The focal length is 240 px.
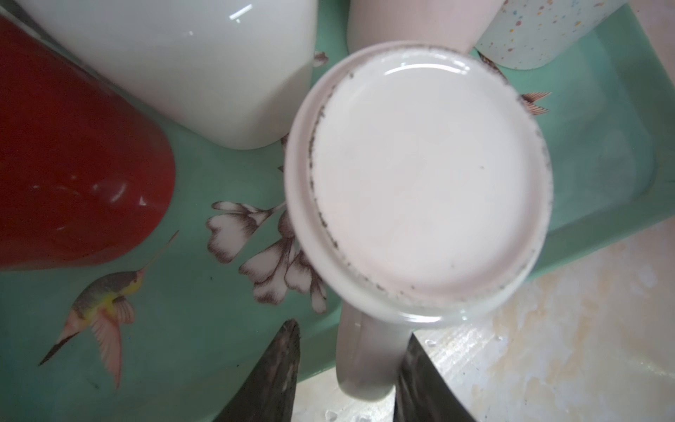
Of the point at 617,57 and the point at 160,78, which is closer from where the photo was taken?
the point at 160,78

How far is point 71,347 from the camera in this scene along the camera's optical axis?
11.9cm

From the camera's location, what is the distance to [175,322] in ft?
0.413

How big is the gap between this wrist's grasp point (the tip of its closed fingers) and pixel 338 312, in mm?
41

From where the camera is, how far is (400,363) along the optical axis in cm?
7.4

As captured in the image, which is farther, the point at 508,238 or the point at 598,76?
the point at 598,76

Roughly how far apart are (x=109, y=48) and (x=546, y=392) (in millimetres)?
250

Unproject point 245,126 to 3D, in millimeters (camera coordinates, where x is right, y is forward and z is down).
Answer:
(-46, 114, -35)

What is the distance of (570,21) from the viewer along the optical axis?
13.9 cm

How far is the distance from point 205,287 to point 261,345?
1.68 inches

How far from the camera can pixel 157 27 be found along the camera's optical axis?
61mm

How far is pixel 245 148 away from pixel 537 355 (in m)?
0.213

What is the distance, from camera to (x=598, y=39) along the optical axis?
187 mm

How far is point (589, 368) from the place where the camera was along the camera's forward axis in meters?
0.148

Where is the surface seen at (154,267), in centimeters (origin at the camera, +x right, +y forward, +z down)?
(-10.2, 12.9, 3.3)

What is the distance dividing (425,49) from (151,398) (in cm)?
18.7

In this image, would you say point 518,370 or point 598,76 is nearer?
point 518,370

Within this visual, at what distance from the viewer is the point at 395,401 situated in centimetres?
8.4

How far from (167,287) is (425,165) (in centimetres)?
14.4

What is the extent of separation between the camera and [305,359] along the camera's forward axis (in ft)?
0.398

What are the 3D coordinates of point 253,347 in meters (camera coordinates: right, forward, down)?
(-0.047, 0.128, 0.073)

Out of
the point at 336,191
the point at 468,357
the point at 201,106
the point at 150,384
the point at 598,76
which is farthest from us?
the point at 598,76

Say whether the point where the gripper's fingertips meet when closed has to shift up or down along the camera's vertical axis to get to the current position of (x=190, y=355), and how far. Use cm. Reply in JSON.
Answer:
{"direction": "down", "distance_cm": 2.5}

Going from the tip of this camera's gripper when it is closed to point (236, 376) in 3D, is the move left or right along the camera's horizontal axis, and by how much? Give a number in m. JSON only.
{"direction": "left", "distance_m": 0.054}

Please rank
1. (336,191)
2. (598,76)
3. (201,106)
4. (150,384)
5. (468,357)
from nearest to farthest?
(336,191) < (201,106) < (150,384) < (468,357) < (598,76)

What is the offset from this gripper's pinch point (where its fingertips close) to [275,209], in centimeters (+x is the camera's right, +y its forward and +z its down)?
(-3.9, 4.5, -4.7)

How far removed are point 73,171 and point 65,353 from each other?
0.319ft
